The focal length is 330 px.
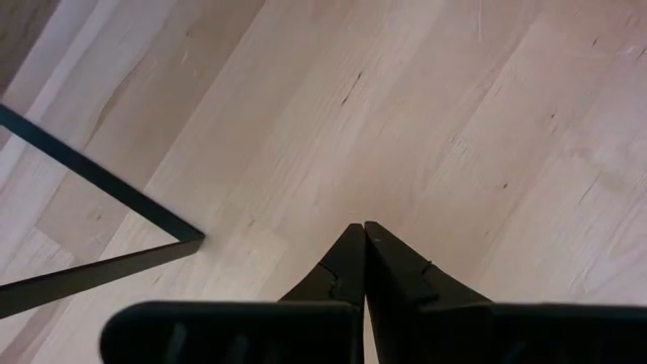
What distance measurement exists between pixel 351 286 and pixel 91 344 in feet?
0.740

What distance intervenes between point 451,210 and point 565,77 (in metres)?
0.106

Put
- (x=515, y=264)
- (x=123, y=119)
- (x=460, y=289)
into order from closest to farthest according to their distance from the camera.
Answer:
(x=460, y=289) → (x=515, y=264) → (x=123, y=119)

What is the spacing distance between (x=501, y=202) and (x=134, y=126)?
237 millimetres

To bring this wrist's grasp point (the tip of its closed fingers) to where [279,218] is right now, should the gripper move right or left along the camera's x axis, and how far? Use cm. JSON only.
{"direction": "left", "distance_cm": 3.9}

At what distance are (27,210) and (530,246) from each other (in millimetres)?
321

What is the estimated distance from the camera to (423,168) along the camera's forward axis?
19.9 centimetres

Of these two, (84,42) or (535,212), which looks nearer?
(535,212)

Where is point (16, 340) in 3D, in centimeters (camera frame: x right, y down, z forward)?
(-20.0, 10.0, 20.9)

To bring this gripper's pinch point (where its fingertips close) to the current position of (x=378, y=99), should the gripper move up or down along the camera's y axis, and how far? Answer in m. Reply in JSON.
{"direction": "up", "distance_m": 0.073}

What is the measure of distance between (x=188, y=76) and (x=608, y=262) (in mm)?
280

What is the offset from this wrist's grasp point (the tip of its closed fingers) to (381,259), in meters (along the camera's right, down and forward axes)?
(0.003, -0.001, -0.032)

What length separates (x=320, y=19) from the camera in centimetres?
21.1

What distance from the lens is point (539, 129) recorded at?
195 millimetres

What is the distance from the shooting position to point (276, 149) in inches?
8.15

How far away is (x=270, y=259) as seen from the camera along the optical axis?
20.2 centimetres

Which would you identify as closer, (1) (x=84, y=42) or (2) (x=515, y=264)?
(2) (x=515, y=264)

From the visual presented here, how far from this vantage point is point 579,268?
7.36 inches

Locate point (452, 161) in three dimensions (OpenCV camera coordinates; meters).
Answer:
(0.076, -0.015, 0.198)

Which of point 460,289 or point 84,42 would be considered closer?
point 460,289

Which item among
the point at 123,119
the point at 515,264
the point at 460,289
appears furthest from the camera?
the point at 123,119

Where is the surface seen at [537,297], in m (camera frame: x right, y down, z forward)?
(0.122, 0.065, 0.188)

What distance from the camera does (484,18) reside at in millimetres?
202

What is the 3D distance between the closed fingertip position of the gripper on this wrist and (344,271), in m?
0.039

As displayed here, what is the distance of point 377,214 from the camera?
0.199 m

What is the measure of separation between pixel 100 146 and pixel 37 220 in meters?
0.065

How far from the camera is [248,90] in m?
0.212
